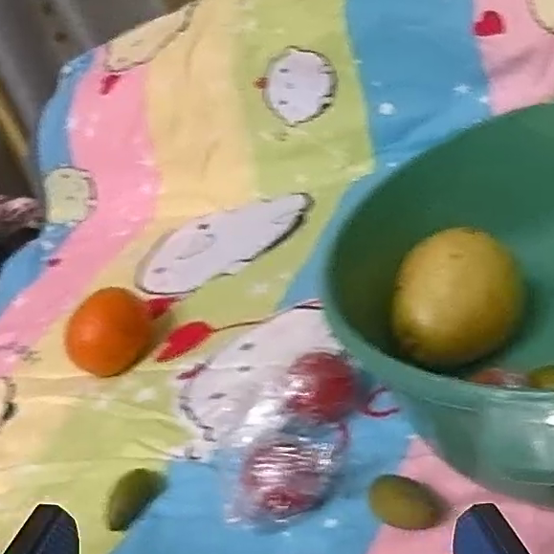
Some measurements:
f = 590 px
Which way, rightward or leftward in the camera's view, must the yellow fruit at pixel (455,306) be slid to knock into the orange at pixel (110,327)?
Answer:
leftward
Stretching a string straight from the camera to each, which of the yellow fruit at pixel (455,306) or the orange at pixel (110,327) needs less string?
Answer:
the yellow fruit
Which direction should the yellow fruit at pixel (455,306) be pushed, away from the camera or toward the camera, so it ends up the same distance from the lens as the orange at pixel (110,327)?
Answer:
away from the camera
From the camera's perspective, is 'to the left of the yellow fruit at pixel (455,306)' a wrong description of where the orange at pixel (110,327) is?
Answer:
no
